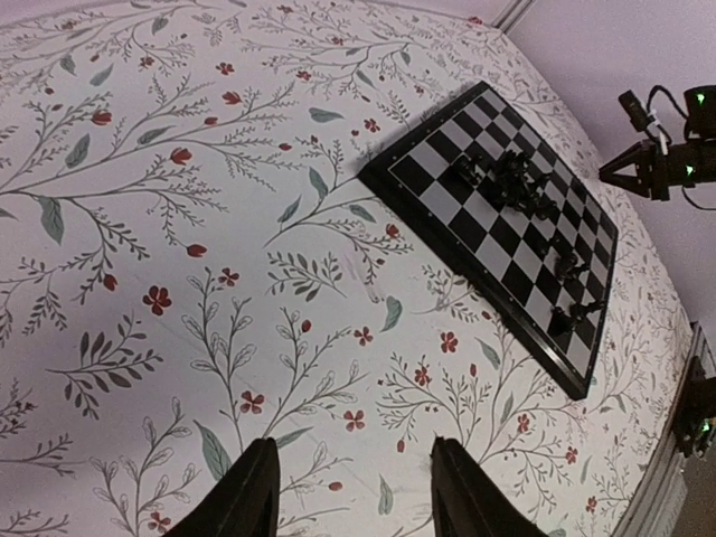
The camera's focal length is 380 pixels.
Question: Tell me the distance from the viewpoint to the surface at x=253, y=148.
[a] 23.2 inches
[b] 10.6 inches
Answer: b

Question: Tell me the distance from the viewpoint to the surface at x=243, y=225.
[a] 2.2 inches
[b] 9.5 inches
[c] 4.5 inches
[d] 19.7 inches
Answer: b

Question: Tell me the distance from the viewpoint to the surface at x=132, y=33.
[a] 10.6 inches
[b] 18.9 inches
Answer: a

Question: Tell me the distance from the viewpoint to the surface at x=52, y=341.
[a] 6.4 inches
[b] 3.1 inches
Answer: a

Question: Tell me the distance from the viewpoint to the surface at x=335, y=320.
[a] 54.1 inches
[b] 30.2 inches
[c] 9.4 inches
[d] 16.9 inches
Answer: c

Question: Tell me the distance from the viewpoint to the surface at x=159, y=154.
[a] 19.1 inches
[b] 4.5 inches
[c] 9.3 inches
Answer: c

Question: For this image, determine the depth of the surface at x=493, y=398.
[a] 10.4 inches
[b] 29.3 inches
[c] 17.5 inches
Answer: a

